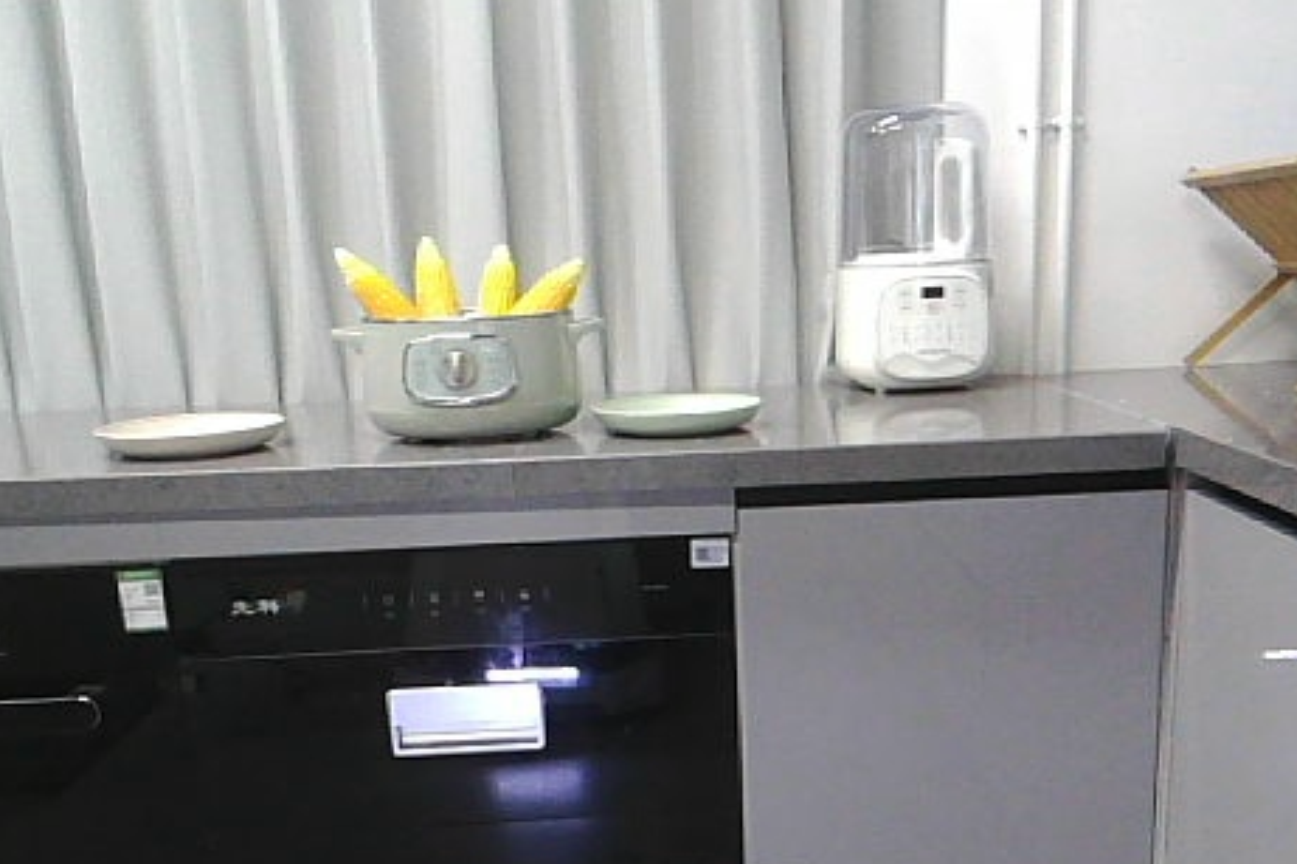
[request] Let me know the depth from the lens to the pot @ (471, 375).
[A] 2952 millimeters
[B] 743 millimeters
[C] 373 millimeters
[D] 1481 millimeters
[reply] D
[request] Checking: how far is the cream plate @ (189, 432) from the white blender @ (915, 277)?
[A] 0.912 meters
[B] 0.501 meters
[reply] A
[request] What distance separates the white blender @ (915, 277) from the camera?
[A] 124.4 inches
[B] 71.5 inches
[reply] B
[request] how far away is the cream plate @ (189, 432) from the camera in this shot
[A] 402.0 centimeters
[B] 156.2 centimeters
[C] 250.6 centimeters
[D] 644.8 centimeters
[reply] B
